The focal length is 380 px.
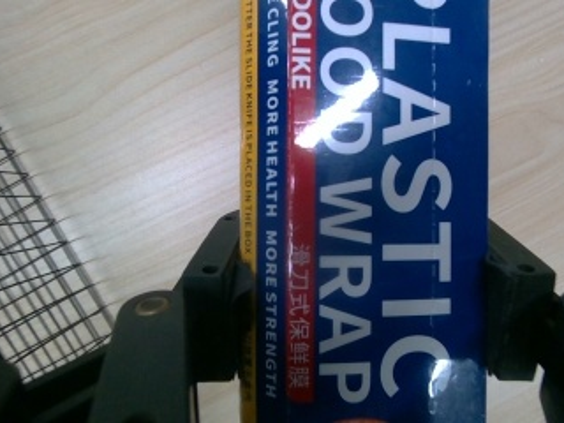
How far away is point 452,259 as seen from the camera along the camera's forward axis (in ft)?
0.246

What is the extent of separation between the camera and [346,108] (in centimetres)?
7.4

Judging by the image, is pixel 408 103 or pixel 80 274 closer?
pixel 408 103

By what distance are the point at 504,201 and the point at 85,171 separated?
0.750 feet

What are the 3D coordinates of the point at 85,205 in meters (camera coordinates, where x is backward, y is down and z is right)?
(-0.207, -0.003, -0.101)

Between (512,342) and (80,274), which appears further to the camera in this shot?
(80,274)

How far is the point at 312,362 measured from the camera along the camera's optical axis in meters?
0.074

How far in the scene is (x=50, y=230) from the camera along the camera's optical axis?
0.682 ft

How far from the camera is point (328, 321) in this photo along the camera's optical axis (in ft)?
0.243

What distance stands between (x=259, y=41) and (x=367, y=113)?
1.01 inches

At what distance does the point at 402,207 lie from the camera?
0.245ft

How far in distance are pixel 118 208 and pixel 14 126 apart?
0.065 m

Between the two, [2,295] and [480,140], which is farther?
[2,295]

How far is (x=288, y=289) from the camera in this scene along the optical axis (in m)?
0.075

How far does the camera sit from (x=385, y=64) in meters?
0.075

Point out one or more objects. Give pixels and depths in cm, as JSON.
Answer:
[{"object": "long box", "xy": [369, 203], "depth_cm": 7.4}]

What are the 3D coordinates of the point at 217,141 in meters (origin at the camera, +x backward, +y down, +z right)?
(-0.204, -0.036, -0.033)

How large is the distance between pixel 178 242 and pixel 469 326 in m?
0.162
